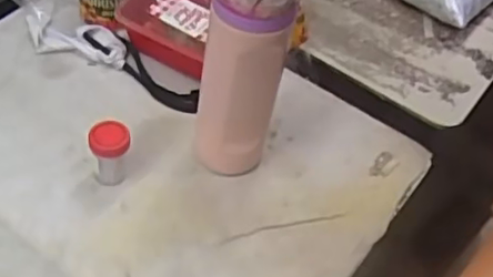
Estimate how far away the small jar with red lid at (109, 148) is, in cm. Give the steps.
Opposite edges: (109, 119), (109, 185)
Actual span ≈ 7.2 cm
Apparent span = 185 - 119 = 66 px
Focal length ≈ 640 px
Distance = focal length × actual span / apparent span = 640 × 7.2 / 66 = 69.8 cm
